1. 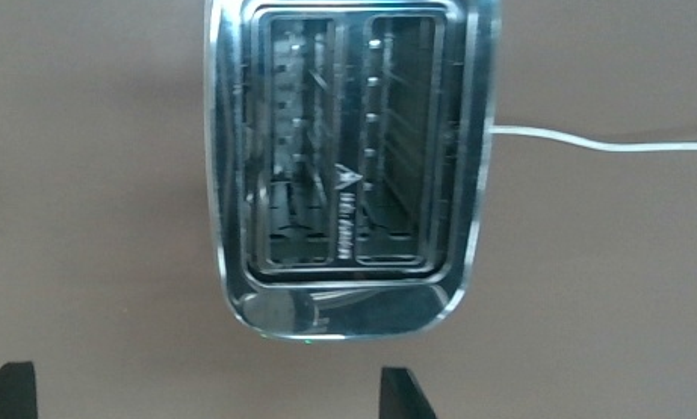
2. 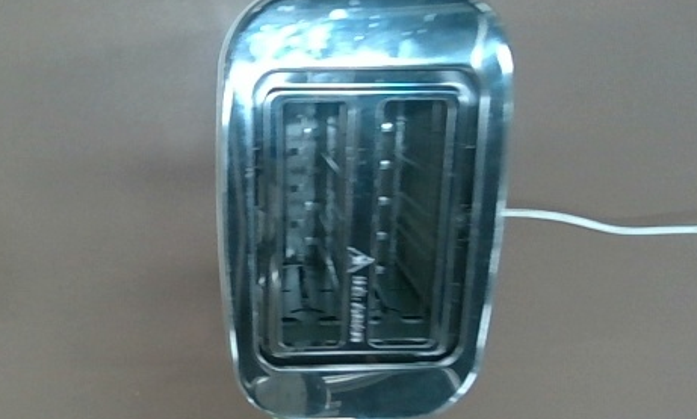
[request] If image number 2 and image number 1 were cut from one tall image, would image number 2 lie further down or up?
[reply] Up.
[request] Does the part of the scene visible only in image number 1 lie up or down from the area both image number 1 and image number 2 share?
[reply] Down.
